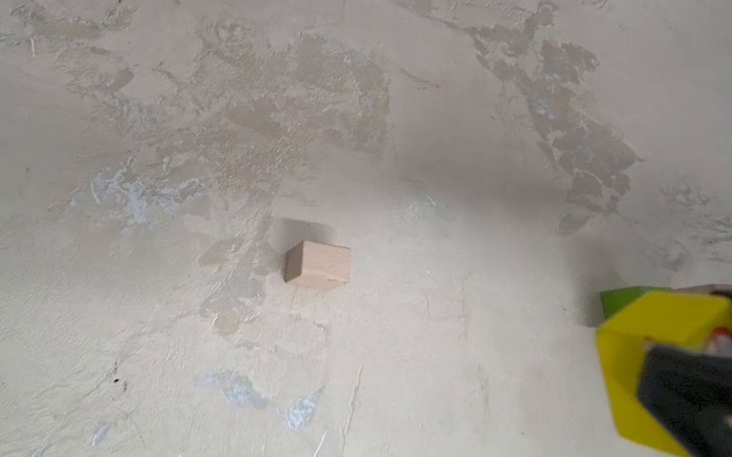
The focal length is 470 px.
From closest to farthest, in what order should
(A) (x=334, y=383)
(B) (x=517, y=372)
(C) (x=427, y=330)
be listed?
1. (A) (x=334, y=383)
2. (C) (x=427, y=330)
3. (B) (x=517, y=372)

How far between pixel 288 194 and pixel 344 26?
137 millimetres

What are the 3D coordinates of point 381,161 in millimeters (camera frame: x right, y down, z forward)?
(8, -44, 339)

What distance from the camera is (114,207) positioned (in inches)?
9.76

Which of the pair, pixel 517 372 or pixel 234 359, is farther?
pixel 517 372

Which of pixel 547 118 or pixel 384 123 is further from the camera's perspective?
pixel 547 118

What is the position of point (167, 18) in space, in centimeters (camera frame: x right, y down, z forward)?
(-13.3, -13.3, 29.1)

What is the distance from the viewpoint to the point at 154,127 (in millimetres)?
270

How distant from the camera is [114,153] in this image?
25.5 cm

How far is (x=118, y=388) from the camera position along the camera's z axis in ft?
0.75

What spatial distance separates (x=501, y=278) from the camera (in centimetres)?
36.0

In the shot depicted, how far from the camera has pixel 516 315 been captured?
0.36 meters

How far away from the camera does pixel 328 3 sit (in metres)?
0.35

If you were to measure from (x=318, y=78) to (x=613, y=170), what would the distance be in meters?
0.26

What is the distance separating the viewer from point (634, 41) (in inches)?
19.70

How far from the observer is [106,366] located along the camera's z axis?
22.8 cm

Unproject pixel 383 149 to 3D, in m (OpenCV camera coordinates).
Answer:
(0.009, -0.053, 0.343)

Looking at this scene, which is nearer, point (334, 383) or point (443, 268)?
point (334, 383)

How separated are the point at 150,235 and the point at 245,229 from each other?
0.187ft

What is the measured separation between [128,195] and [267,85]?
4.66 inches

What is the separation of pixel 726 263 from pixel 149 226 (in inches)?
18.11

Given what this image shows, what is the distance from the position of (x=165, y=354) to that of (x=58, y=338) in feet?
0.18

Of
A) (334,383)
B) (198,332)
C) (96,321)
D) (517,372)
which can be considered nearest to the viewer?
(96,321)
